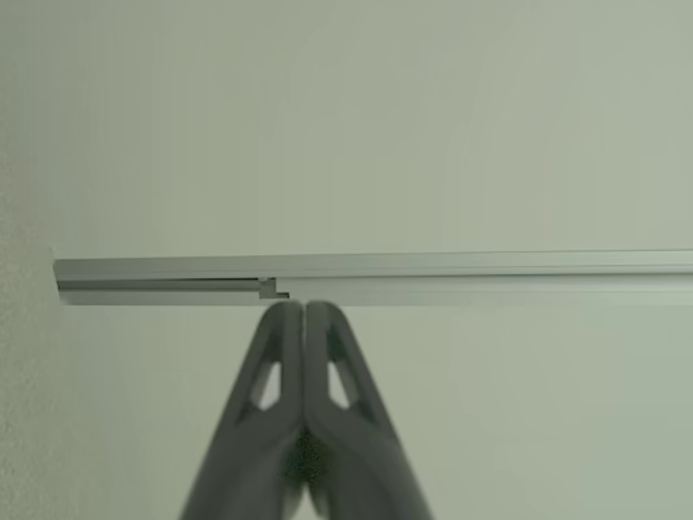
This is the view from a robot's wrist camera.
Of the pair the point at <101, 311> and the point at <178, 12>, the one farther out is the point at <101, 311>.
Measured from the camera, the closer of the point at <118, 143> and the point at <555, 467> is the point at <118, 143>.
From the camera's viewpoint, the closer of the point at <602, 114> and the point at <484, 394> is the point at <602, 114>.
The point at <555, 467> and the point at <293, 128> sit about 571 mm from each other.
The distance between the camera and the point at <293, 128> comes out to 682 mm.
The point at <101, 311> lies at a distance from the point at <178, 12> of about 352 mm.
